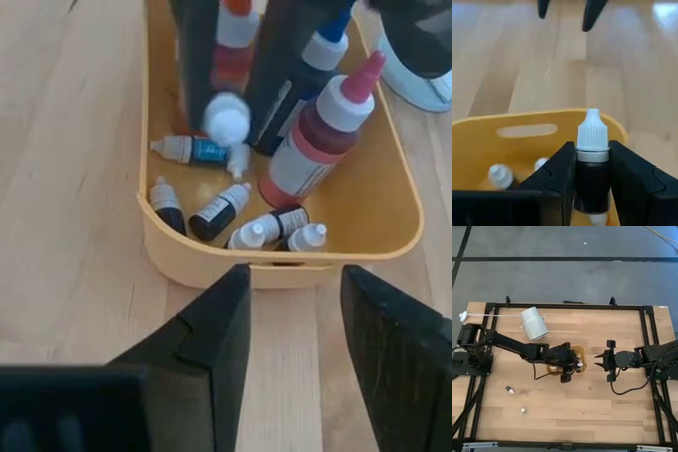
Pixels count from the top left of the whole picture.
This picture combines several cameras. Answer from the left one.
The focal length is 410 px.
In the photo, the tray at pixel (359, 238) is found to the right of the gripper.
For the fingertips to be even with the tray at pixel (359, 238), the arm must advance 14 cm.
